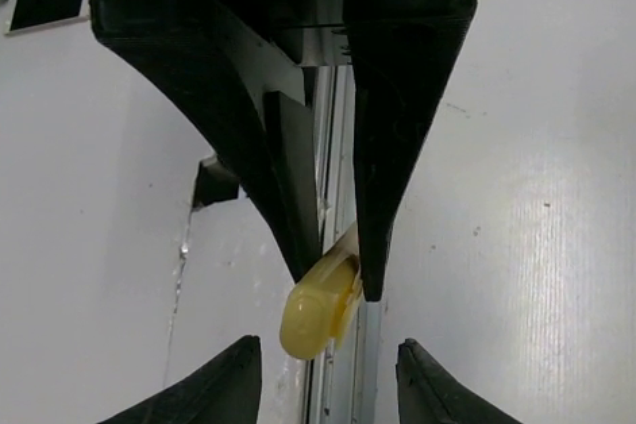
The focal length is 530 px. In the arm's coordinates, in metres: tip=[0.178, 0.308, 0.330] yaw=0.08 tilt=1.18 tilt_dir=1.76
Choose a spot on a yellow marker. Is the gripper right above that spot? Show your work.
Yellow marker: at (323, 301)
Where the gripper would land: (327, 349)
Error right in the image ≈ 0.001 m
Error up in the image ≈ 0.012 m
Image right, in the arm's axes = (cos(yaw), sin(yaw)) = (cos(0.08), sin(0.08)) = (0.997, 0.080)
Image up, in the arm's axes = (-sin(yaw), cos(yaw)) = (-0.080, 0.997)
Move = error right × image right + error up × image up = 0.001 × (0.997, 0.080) + 0.012 × (-0.080, 0.997) = (0.000, 0.012) m
Goal = tip + move = (0.178, 0.308) + (0.000, 0.012) = (0.178, 0.320) m
Length of the move = √(0.000² + 0.012²) = 0.012 m
Lined up (within 0.02 m)? 0.012 < 0.02, so yes
